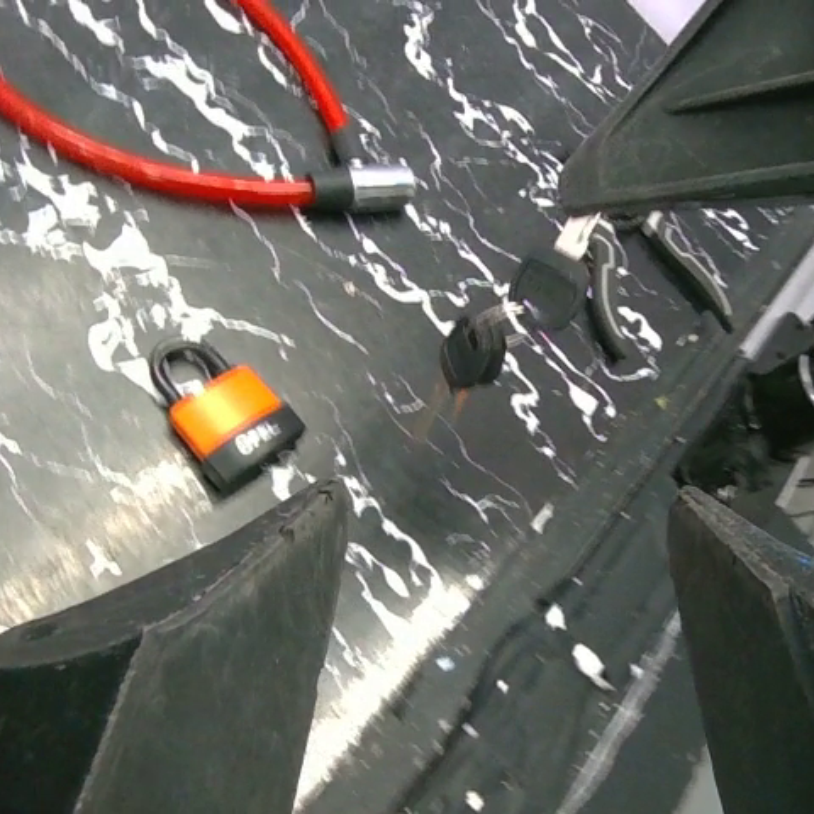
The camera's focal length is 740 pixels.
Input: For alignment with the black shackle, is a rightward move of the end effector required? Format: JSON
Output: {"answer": false}
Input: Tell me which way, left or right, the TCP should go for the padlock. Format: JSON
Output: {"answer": "left"}
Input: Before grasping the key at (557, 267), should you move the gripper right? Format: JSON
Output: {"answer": true}
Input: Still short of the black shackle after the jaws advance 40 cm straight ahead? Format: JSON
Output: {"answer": false}
